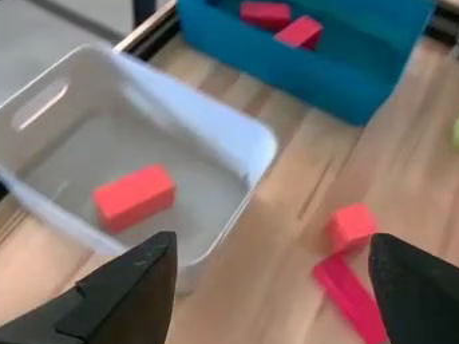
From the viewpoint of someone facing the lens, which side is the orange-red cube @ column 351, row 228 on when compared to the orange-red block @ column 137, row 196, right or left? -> left
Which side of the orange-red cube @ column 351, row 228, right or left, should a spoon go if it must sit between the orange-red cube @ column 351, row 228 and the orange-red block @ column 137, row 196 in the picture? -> left
